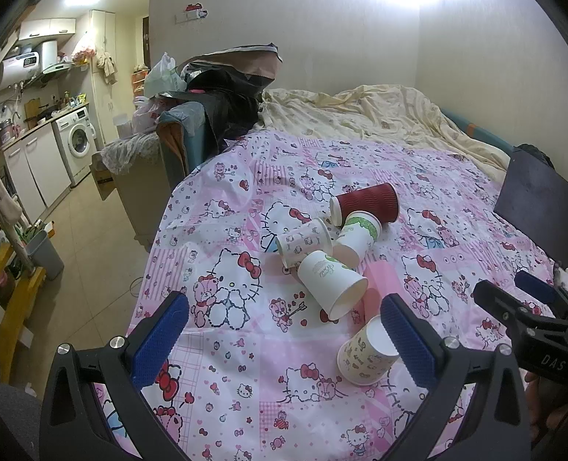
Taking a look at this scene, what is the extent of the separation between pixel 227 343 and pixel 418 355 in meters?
0.230

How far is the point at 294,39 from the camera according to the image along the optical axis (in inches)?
45.14

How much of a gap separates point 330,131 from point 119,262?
1.284 m

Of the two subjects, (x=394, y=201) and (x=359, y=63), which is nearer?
(x=394, y=201)

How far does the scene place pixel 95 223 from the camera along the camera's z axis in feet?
3.989

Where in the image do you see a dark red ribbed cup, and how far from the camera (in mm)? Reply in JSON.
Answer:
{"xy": [367, 205], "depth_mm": 404}

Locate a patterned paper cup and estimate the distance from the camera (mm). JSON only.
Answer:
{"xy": [367, 353], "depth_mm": 192}

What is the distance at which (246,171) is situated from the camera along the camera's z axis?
0.537 m

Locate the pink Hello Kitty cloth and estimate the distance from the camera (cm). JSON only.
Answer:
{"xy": [246, 361], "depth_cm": 23.1}

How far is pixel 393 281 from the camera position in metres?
0.281

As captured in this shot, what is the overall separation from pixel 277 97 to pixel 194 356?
151.1 centimetres

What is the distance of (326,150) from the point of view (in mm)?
766

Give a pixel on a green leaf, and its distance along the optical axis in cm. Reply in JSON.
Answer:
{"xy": [330, 284], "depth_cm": 26.5}

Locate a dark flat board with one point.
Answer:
(536, 210)

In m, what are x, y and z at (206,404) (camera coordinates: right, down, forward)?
(-0.081, 0.183, 0.174)

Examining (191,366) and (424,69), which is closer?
(191,366)

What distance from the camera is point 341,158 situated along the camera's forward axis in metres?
0.689

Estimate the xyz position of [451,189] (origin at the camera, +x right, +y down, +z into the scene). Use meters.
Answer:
(0.544, -0.132, 0.576)

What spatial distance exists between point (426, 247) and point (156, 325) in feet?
1.560

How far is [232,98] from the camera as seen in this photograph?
975 millimetres

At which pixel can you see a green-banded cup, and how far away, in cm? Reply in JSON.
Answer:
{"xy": [358, 236], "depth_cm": 34.3}

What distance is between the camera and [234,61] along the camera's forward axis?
3.042ft

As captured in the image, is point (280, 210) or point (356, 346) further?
point (280, 210)
